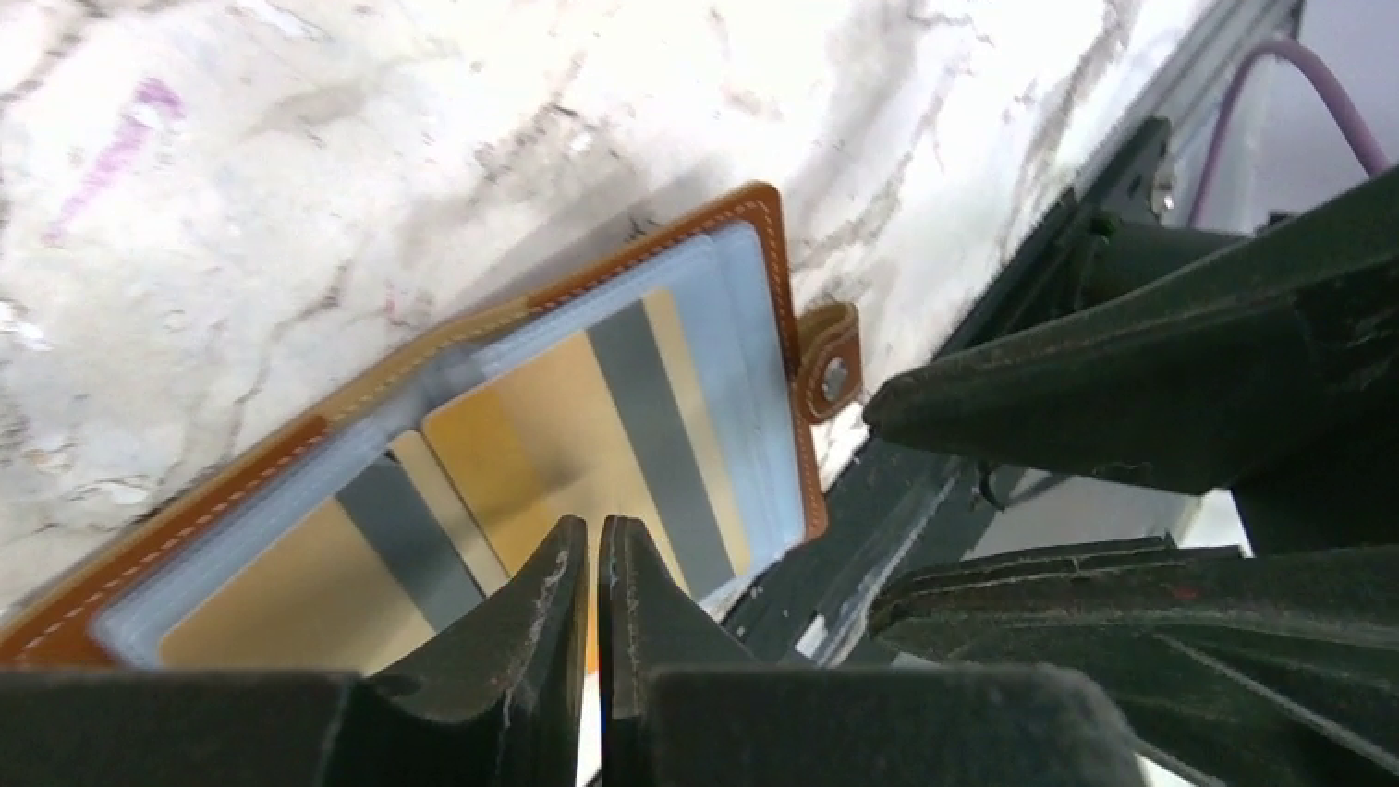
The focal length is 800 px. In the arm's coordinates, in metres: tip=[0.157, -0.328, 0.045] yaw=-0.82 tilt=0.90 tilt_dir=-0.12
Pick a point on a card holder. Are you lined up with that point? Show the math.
Card holder: pixel (128, 612)
Going straight down, the gripper lands at: (537, 502)
Error right in the image ≈ -0.072 m
Error up in the image ≈ 0.004 m
Image right, in the arm's axes = (cos(yaw), sin(yaw)) = (cos(-0.82), sin(-0.82)) = (0.682, -0.731)
Image up, in the arm's axes = (-sin(yaw), cos(yaw)) = (0.731, 0.682)
Move = error right × image right + error up × image up = -0.072 × (0.682, -0.731) + 0.004 × (0.731, 0.682) = (-0.046, 0.055) m
New position = tip + move = (0.157, -0.328) + (-0.046, 0.055) = (0.111, -0.273) m
Length of the move = √((-0.046)² + 0.055²) = 0.072 m
Lined up (within 0.02 m)? 0.072 ≥ 0.02, so no
